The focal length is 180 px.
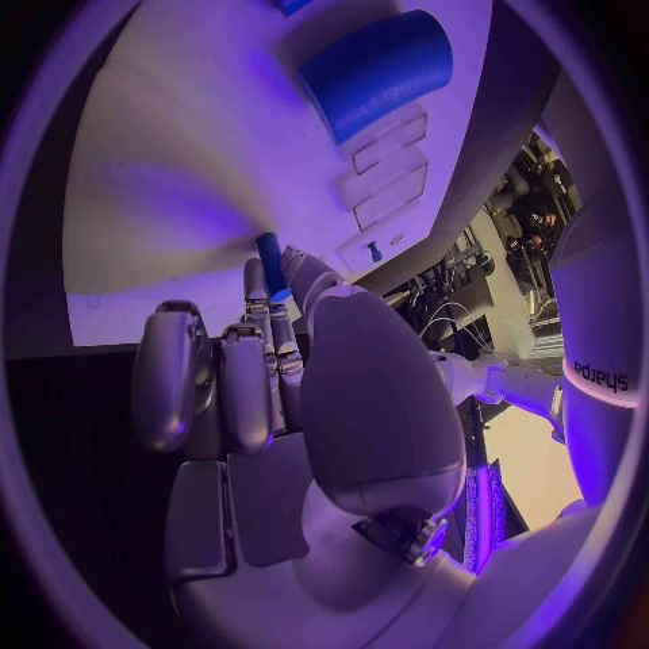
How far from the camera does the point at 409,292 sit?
1.629 meters

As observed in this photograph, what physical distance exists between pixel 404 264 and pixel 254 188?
0.434 meters

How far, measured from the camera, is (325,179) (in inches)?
4.41

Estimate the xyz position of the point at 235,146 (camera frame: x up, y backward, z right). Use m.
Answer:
(0.070, -0.068, -0.041)

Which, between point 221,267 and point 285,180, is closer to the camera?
point 285,180

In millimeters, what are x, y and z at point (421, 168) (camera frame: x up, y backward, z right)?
(92, -103, 75)

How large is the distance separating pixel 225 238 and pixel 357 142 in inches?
4.01

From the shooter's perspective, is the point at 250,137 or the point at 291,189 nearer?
the point at 250,137

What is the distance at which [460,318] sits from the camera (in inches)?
52.84

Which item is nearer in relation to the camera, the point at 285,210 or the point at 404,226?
the point at 285,210

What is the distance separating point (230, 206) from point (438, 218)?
318 millimetres

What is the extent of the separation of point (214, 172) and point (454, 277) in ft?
5.951

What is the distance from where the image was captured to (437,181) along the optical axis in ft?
0.518

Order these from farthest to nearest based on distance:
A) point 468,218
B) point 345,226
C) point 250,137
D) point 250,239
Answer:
point 468,218, point 345,226, point 250,239, point 250,137

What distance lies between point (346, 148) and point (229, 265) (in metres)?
0.116

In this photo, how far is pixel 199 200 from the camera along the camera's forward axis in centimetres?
8.1

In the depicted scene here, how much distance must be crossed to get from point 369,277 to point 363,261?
5.44 inches

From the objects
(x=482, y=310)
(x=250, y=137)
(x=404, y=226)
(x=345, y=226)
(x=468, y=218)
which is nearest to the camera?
(x=250, y=137)

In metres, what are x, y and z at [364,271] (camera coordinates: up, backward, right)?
(0.079, -0.327, 0.084)

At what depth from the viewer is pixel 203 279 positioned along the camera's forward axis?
0.136m

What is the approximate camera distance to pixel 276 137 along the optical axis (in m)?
0.074

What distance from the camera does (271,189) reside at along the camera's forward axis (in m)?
0.101

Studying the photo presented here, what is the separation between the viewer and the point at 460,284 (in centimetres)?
131.4
